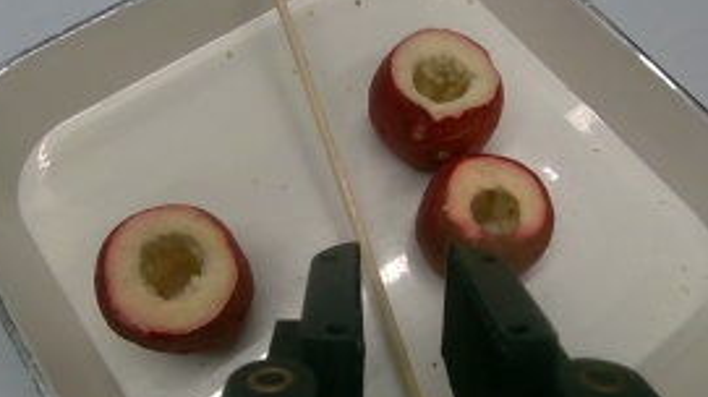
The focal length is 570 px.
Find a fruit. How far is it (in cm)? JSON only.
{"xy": [173, 275], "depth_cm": 11.3}
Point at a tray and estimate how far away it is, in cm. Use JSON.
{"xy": [670, 283], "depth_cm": 13.3}
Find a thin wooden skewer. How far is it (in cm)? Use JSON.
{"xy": [377, 291], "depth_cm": 12.8}
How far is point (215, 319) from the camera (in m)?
0.108
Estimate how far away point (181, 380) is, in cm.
12.2
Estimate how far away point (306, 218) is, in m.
0.135
